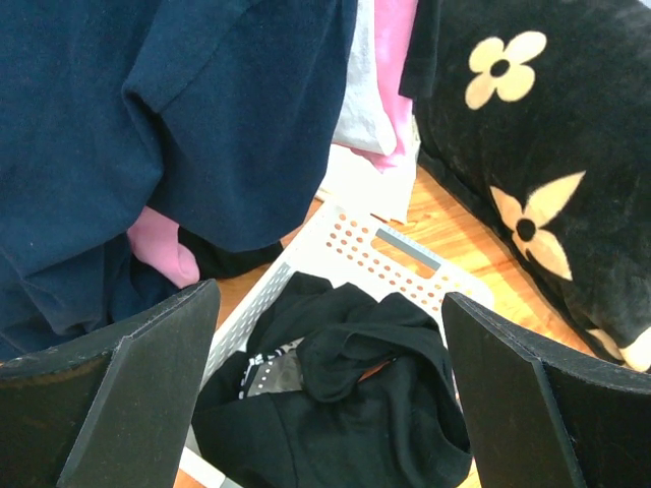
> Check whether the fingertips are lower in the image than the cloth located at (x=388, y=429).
No.
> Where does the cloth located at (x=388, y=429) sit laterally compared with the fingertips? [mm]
43 mm right to line up with the cloth located at (x=388, y=429).
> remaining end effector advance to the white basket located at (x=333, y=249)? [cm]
22.5 cm ahead.
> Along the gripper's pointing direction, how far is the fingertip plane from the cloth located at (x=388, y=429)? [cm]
Estimated 0.6 cm.
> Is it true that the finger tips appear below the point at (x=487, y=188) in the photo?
Yes.
